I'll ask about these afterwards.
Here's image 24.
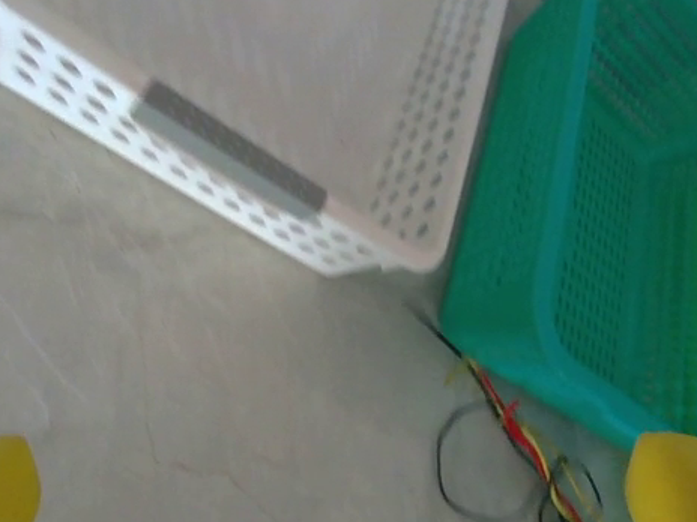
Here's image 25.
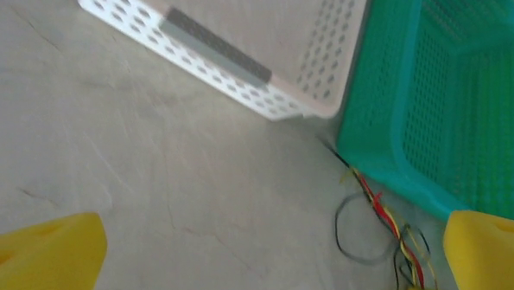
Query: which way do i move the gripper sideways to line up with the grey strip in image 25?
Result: left
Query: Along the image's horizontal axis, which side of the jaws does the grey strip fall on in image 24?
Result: left
